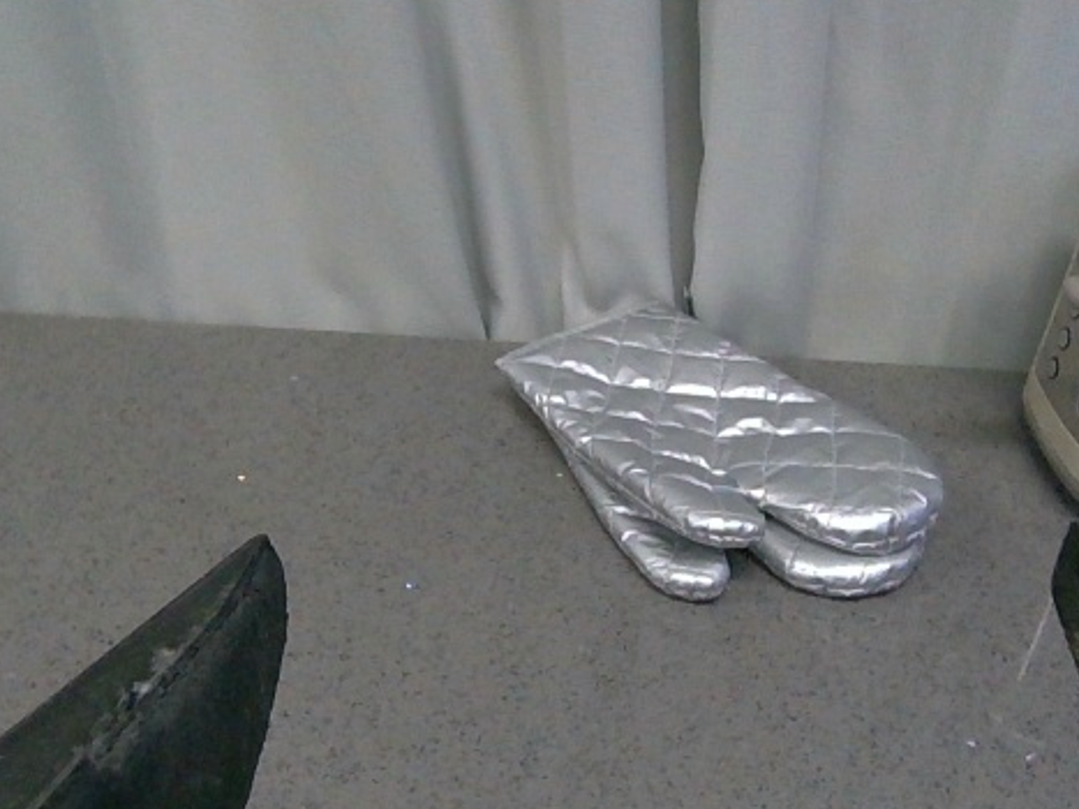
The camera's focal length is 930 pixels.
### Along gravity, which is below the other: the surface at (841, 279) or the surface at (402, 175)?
It's the surface at (841, 279).

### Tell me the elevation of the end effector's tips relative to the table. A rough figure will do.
I'd estimate 28 cm.

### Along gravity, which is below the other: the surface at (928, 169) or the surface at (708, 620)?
The surface at (708, 620) is lower.

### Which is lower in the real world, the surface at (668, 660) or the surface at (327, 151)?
It's the surface at (668, 660).

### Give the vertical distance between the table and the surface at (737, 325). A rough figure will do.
Its height is 3 cm.

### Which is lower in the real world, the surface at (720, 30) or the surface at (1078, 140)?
The surface at (1078, 140) is lower.

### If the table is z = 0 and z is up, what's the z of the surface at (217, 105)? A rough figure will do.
It's 17 cm up.

